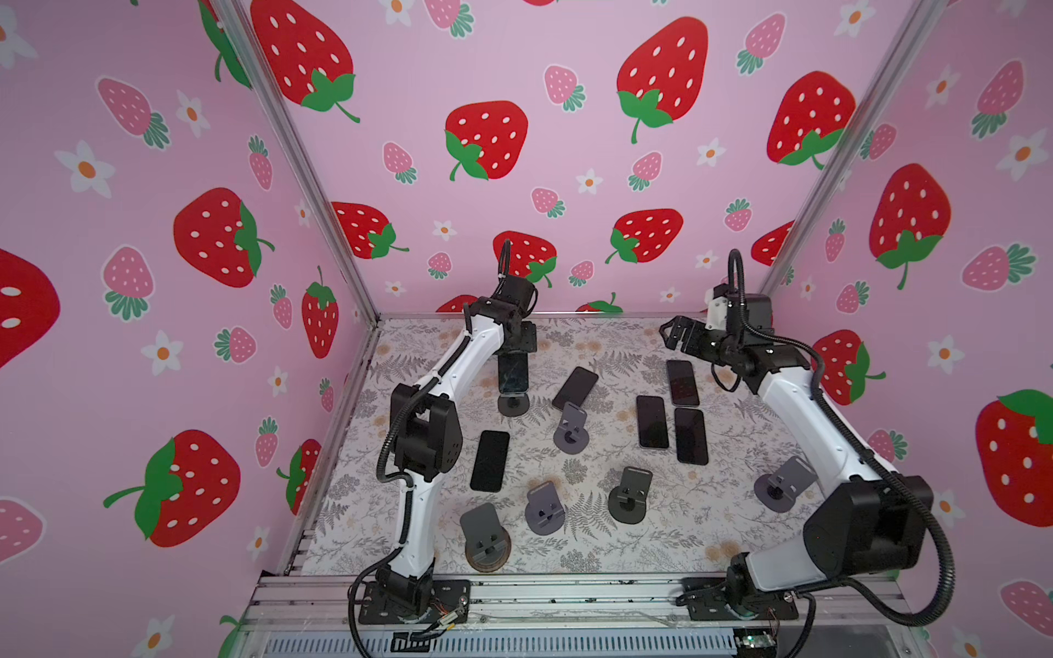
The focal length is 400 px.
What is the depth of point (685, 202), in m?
1.00
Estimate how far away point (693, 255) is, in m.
1.12
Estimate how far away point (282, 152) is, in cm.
85.0
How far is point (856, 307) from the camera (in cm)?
86.3
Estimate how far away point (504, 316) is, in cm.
68.4
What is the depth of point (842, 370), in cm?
89.9
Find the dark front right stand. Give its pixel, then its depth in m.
(628, 501), 0.825 m
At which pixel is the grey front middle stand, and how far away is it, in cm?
(545, 514), 80.5 cm
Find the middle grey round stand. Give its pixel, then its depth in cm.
(572, 436), 92.0 cm
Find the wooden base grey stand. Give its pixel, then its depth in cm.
(485, 533), 75.2 cm
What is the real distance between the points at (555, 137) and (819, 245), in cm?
68.7
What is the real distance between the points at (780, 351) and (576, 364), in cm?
58.8
